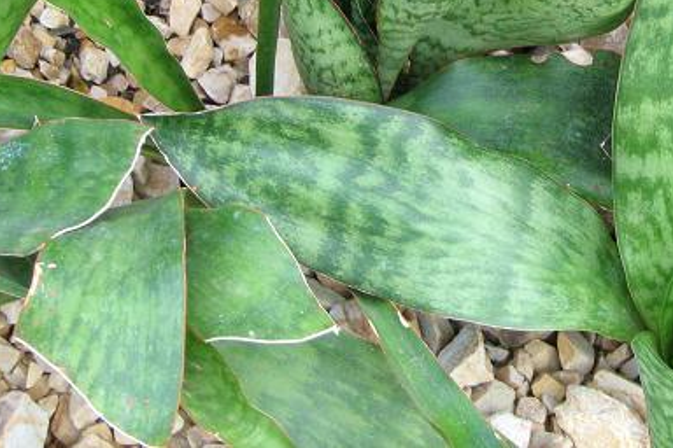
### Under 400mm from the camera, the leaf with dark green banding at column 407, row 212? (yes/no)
no

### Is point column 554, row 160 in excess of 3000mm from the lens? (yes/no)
no

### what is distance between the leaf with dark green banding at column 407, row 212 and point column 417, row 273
32mm

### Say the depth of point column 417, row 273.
1089mm

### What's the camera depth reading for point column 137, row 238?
1060mm

